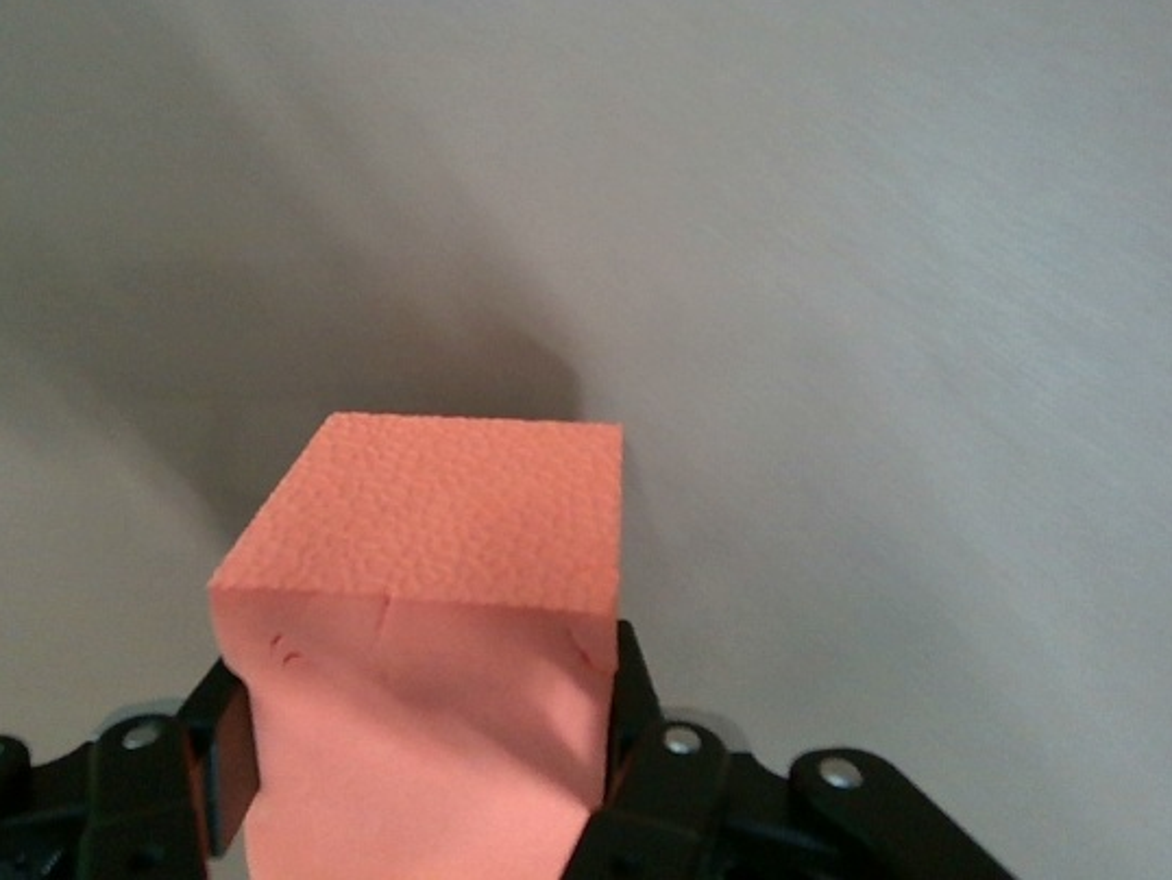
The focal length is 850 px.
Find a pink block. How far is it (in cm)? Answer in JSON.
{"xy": [414, 597], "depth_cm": 11.2}
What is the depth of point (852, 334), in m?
0.168
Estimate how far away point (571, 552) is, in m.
0.122
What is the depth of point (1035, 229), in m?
0.157
